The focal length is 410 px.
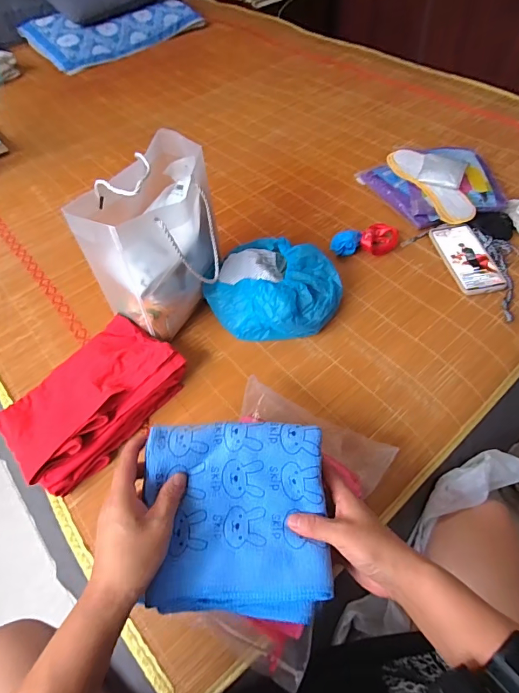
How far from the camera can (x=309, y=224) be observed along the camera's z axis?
84.9 centimetres

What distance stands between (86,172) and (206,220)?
659 millimetres

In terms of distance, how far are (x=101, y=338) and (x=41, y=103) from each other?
3.563ft

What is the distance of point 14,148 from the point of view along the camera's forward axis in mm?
1138

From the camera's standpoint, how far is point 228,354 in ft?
2.184

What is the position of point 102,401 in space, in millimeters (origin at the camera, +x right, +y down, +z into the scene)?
(-213, 75, 563)

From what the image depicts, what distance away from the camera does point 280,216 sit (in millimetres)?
878

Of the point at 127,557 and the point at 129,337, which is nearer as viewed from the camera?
the point at 127,557

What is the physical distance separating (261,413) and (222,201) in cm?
57.3

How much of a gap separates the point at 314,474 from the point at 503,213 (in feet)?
2.290

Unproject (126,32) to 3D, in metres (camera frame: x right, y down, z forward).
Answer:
(-0.495, -1.170, 1.565)

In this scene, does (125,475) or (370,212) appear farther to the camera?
(370,212)

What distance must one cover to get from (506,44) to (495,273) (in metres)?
1.654

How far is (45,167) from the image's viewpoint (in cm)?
108.5

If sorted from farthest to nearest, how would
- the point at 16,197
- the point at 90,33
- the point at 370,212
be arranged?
the point at 90,33
the point at 16,197
the point at 370,212

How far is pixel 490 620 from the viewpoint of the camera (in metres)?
0.324

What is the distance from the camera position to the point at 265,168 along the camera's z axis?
1.008m

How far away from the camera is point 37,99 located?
131.8 cm

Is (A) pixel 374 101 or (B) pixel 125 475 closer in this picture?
(B) pixel 125 475

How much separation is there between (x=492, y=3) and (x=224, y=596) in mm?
2353

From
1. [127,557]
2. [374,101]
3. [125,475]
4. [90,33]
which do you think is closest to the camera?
[127,557]

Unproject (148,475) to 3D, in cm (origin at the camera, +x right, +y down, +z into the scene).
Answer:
(-10.9, 12.7, 40.7)

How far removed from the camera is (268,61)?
4.712 ft
